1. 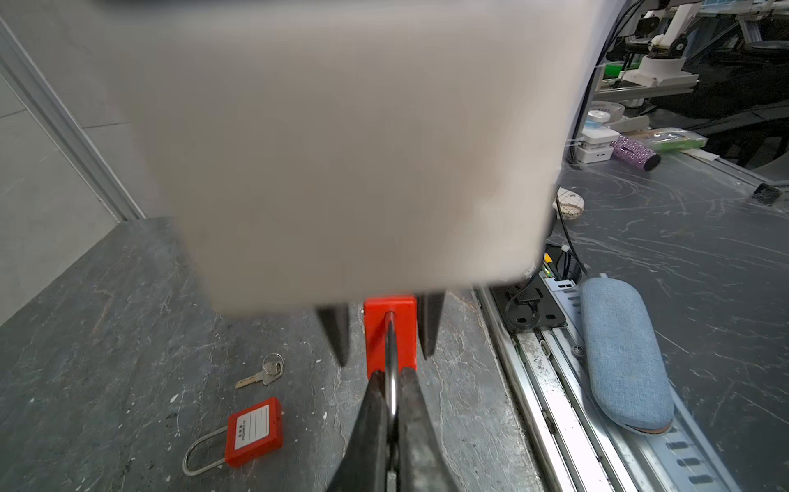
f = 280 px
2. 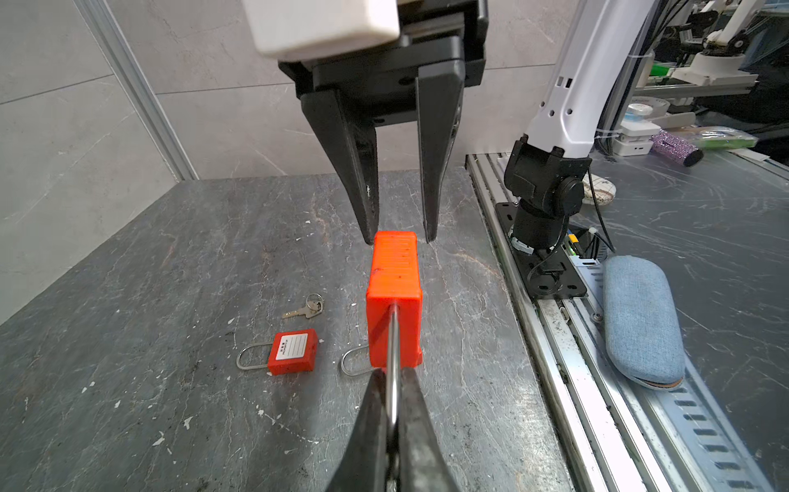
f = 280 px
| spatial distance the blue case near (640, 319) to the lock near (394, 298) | 32 cm |
